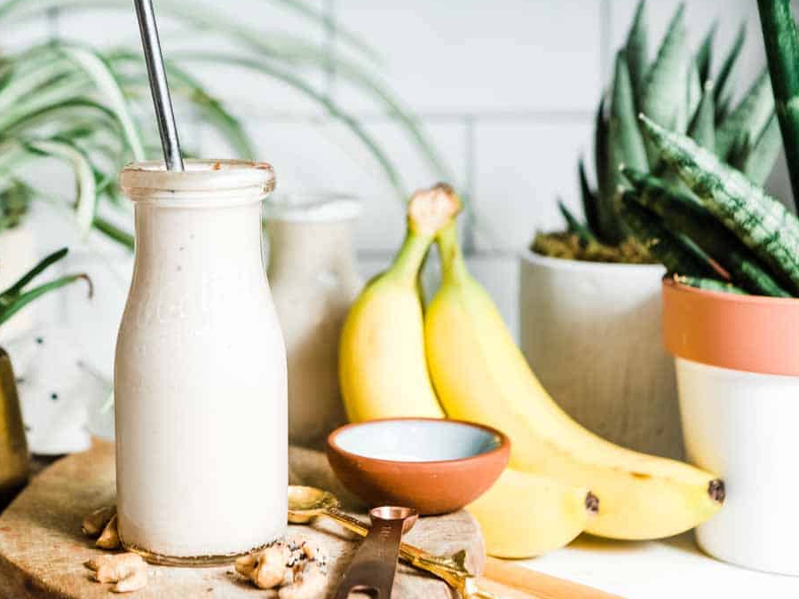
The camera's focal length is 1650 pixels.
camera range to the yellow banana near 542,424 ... 65.2cm
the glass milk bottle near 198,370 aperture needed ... 5.7cm
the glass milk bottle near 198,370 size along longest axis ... 13.4cm
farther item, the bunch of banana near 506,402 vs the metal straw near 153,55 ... the bunch of banana
